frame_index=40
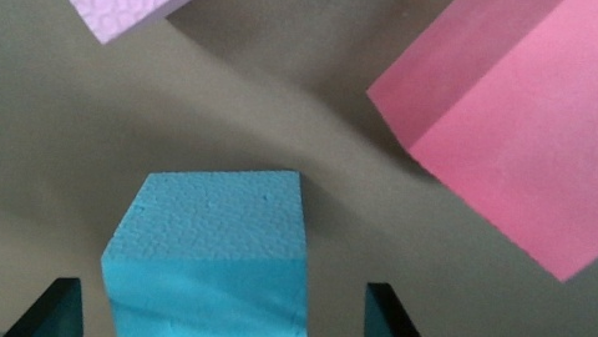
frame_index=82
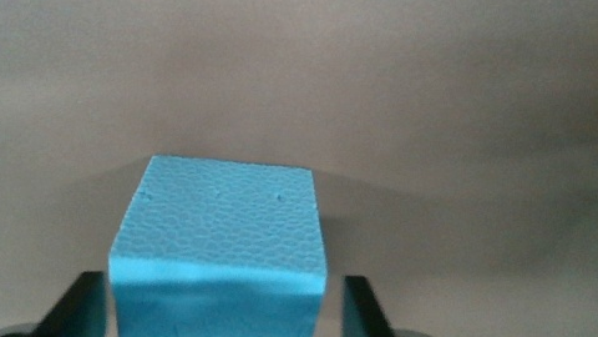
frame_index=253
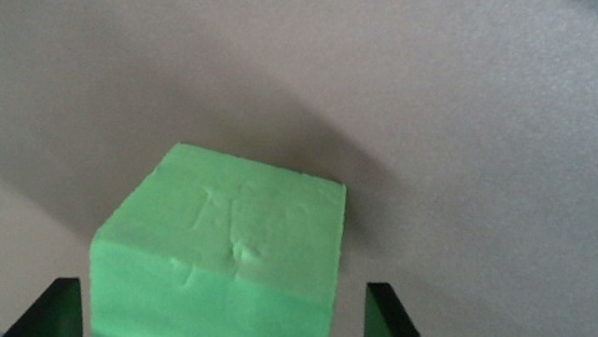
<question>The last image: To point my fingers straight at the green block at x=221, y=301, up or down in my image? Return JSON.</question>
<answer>{"result": "up"}</answer>
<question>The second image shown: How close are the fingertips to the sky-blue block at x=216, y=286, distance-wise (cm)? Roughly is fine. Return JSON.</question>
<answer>{"result_cm": 4}</answer>
